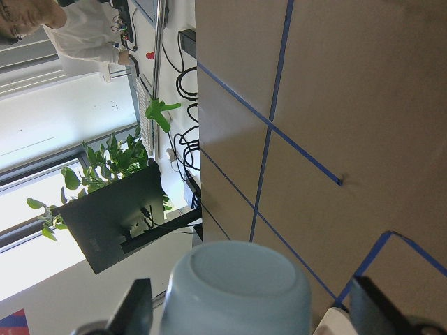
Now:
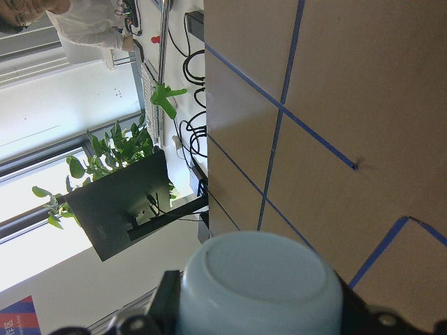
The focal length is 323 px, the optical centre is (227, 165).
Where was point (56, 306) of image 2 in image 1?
[49, 319]
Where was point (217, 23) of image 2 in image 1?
[208, 42]
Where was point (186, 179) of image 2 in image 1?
[180, 191]
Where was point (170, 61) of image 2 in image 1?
[165, 77]
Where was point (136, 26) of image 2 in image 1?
[132, 41]
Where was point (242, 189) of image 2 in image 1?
[234, 202]
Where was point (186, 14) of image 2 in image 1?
[179, 32]
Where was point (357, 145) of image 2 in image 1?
[342, 162]
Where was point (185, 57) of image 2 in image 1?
[179, 73]
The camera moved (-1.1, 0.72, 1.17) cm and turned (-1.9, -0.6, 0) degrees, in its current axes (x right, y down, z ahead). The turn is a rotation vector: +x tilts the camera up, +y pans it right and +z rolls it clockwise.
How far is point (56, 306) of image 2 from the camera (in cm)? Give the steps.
Same point in image 1: (49, 319)
Lens distortion: small
With the camera's turn undone = (49, 319) rotated by (1.9, 0.6, 0) degrees = (56, 305)
Shift in y = 305 - 306 = -1 px, too small to triangulate
Depth ≈ 236.6 cm
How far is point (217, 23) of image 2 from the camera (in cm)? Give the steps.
Same point in image 1: (208, 42)
Lens distortion: small
With the camera's turn undone = (208, 42) rotated by (1.9, 0.6, 0) degrees = (211, 30)
Shift in y = 30 - 23 = 7 px, too small to triangulate
Depth ≈ 58.2 cm
